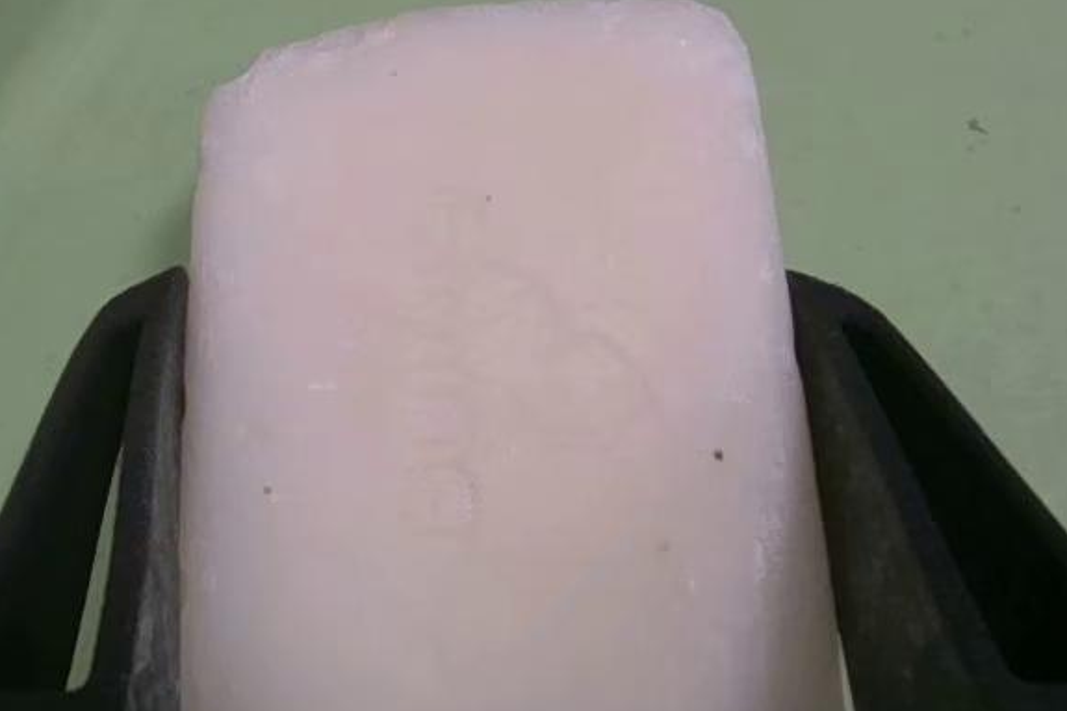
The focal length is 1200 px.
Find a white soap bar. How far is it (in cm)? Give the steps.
Position in the image: (516, 658)
Edges: (185, 428), (803, 415)
Span in pixels = √((803 - 185)² + (428 - 415)²) = 618 px
Physical span ≈ 5.5 cm
Depth = focal length × physical span / span in pixels = 1200 × 5.5 / 618 = 10.7 cm
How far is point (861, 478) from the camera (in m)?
0.095
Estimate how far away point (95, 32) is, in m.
0.168
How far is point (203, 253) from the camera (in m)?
0.117
